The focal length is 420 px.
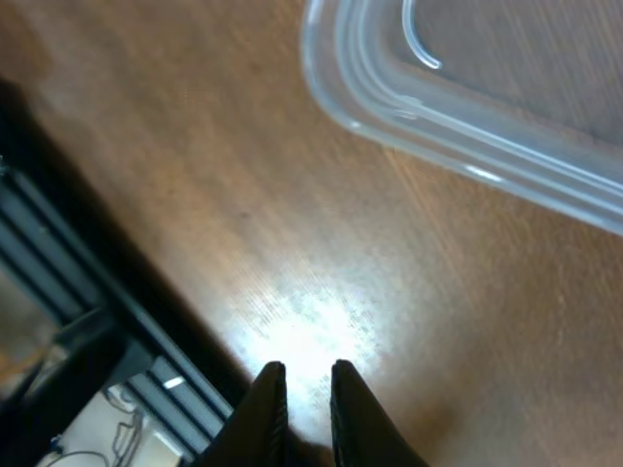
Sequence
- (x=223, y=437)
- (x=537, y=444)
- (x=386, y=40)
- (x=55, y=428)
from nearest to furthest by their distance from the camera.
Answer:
(x=223, y=437) → (x=386, y=40) → (x=55, y=428) → (x=537, y=444)

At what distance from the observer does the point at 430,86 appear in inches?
7.08

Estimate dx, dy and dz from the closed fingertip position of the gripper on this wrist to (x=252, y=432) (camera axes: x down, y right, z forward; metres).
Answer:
(-0.004, -0.008, -0.032)

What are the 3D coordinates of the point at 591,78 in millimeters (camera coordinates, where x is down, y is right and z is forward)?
(-63, 113, 168)

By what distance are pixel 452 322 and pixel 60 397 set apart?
0.206 m

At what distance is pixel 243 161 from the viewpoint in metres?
0.209

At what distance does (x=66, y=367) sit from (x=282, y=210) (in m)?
0.142

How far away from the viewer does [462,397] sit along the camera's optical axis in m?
0.245

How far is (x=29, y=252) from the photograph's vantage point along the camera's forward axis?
23.4 cm

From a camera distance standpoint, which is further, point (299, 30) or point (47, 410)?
point (47, 410)

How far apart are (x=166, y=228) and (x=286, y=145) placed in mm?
84

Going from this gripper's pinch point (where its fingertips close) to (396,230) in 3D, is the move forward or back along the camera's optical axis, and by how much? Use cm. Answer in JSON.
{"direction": "forward", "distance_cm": 11.5}

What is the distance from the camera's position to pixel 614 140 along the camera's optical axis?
0.576ft

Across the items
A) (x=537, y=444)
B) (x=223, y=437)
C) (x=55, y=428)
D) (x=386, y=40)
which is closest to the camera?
(x=223, y=437)

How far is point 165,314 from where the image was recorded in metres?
0.246

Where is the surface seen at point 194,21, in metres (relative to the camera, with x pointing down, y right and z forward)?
(-0.094, -0.052, 0.186)

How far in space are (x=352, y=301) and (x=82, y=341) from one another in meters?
0.157

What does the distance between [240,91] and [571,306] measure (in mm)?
194

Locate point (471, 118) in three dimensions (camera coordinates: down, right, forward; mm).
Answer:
(-50, 70, 182)

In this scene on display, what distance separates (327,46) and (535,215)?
12.2 centimetres

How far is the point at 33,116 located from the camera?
218 millimetres

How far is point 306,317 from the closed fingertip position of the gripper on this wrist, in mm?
145

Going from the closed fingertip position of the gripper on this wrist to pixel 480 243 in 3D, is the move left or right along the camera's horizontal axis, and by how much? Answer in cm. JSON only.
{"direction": "right", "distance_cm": 8.3}

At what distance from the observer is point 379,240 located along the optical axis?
0.700ft

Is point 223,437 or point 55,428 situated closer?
point 223,437

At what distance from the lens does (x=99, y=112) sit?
0.211 meters
